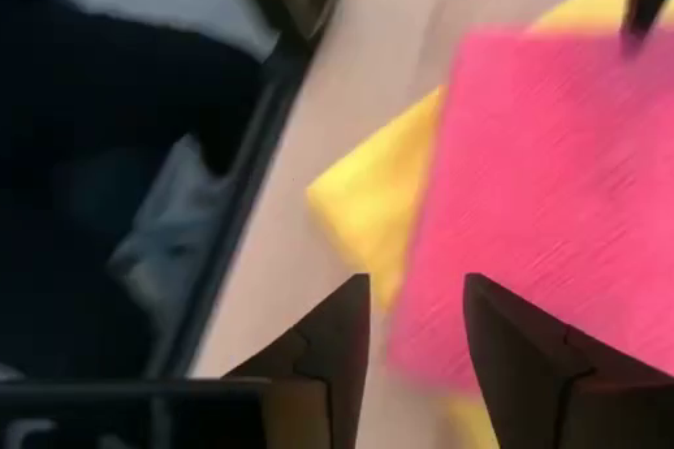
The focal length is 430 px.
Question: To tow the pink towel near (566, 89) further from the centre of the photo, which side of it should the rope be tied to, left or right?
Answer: right

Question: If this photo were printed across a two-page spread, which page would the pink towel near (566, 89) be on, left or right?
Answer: right

